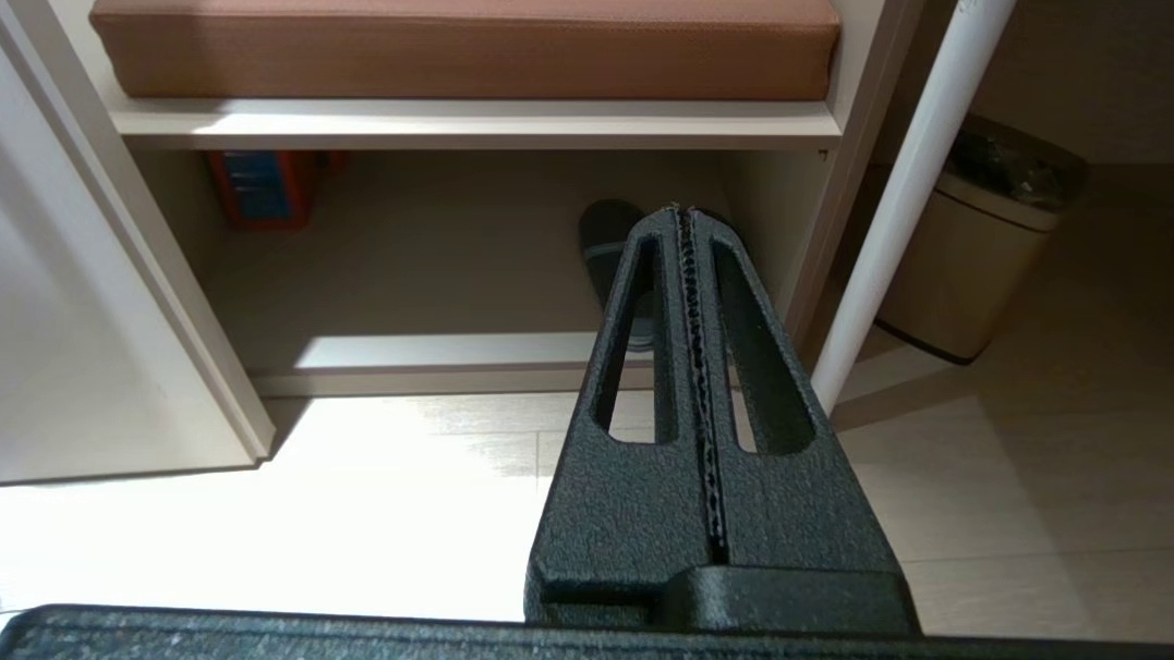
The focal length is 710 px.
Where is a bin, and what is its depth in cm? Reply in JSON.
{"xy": [1008, 184], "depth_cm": 83.6}
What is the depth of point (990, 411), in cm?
95.8
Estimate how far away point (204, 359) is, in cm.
72.4
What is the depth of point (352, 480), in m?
0.857
